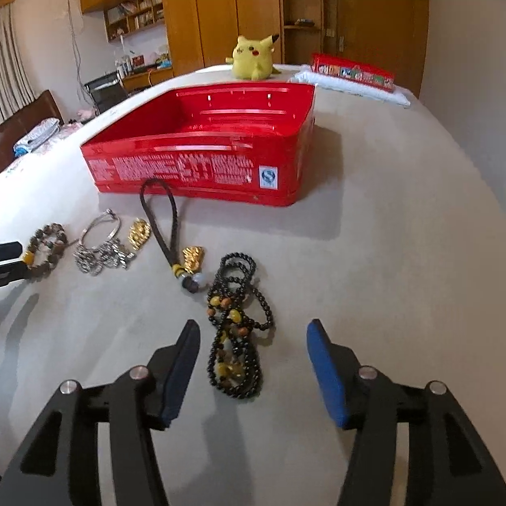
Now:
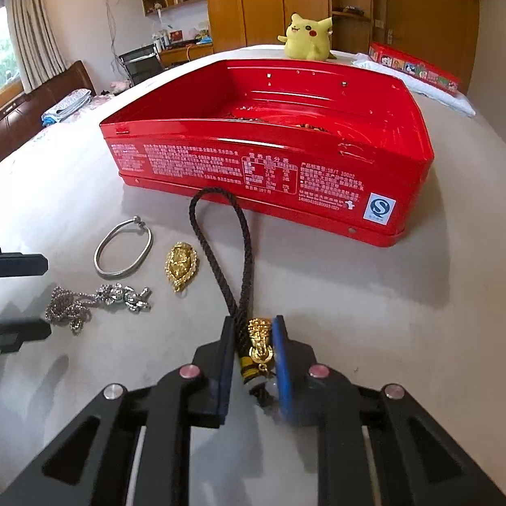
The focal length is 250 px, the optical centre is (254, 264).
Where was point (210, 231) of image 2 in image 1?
[156, 212]
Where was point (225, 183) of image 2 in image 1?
[168, 179]
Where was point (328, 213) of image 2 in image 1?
[236, 188]
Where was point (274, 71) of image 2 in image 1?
[213, 94]
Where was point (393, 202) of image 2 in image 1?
[276, 170]
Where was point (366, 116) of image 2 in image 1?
[289, 120]
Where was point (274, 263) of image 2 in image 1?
[200, 225]
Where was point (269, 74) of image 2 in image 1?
[209, 97]
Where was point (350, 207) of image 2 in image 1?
[249, 180]
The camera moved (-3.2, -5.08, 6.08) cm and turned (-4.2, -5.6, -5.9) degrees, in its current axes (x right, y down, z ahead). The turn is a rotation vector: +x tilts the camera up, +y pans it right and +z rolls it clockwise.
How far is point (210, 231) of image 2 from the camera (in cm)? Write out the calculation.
In image 1: (156, 212)
Lens distortion: too large to triangulate
Depth ≈ 16.2 cm
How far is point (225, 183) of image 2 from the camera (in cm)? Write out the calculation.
In image 1: (168, 179)
Lens distortion: too large to triangulate
Depth ≈ 15.8 cm
